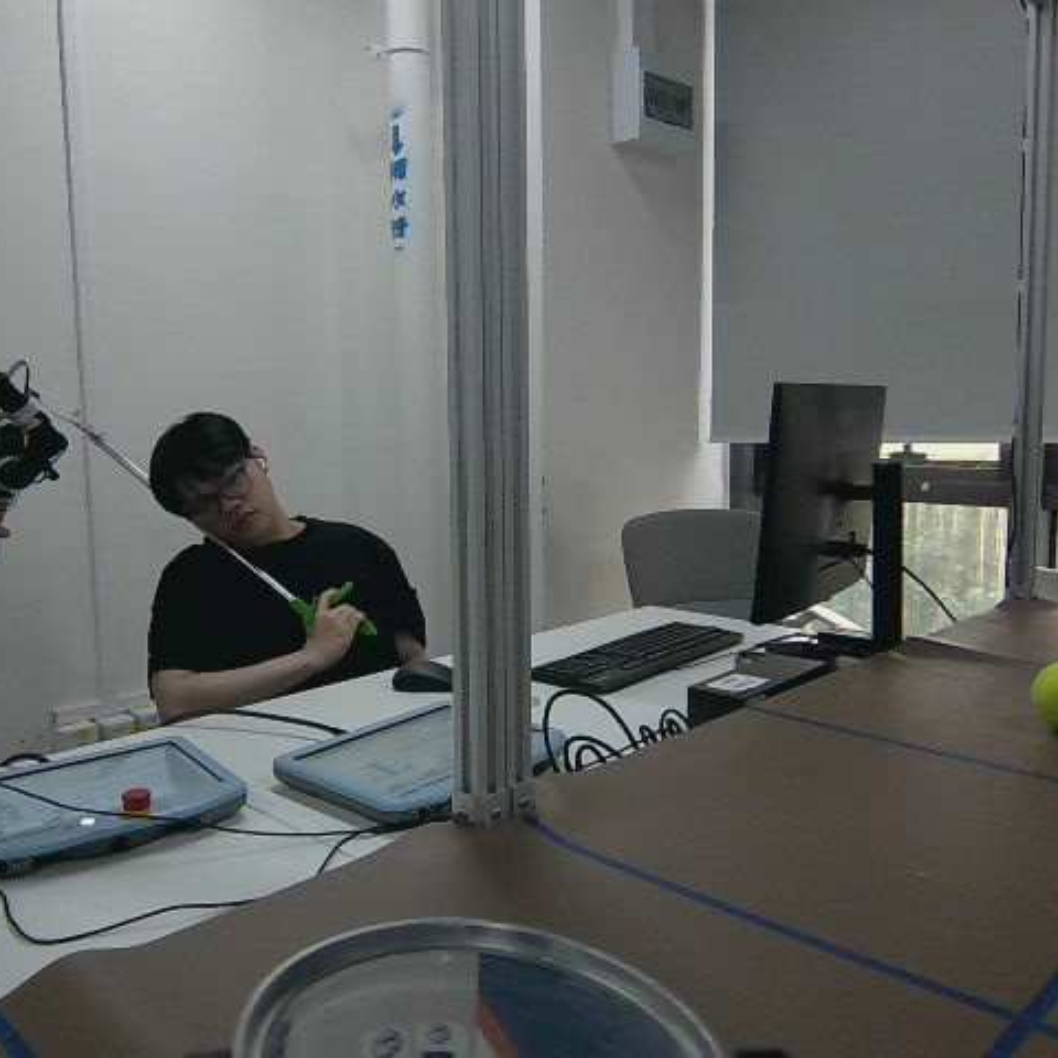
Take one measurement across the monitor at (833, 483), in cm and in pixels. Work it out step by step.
True size ≈ 31.0 cm
Opposite edges: (827, 597), (840, 384)
Size in pixels = √((840 − 827)² + (597 − 384)²) = 213 px
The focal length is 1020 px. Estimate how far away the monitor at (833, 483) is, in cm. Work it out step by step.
Depth = focal length × true size / size in pixels = 1020 × 31.0 / 213 = 148.5 cm
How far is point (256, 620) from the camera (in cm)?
178.0
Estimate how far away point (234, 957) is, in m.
0.620
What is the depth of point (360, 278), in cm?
313.3
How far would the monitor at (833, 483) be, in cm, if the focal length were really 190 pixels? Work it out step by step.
Depth = focal length × true size / size in pixels = 190 × 31.0 / 213 = 27.7 cm
